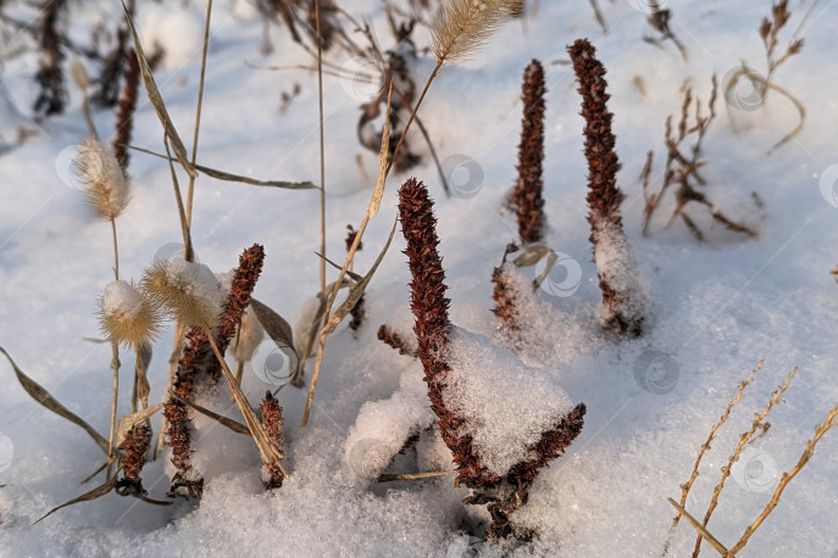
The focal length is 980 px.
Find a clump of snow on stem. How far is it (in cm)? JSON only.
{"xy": [500, 400], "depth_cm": 29.3}
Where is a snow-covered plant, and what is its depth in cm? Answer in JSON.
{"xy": [479, 384], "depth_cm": 29.3}
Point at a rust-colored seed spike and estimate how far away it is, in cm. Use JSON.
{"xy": [436, 325], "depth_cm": 28.4}
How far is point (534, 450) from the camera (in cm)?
29.1
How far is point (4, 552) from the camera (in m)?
0.307
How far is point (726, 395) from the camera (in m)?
0.313
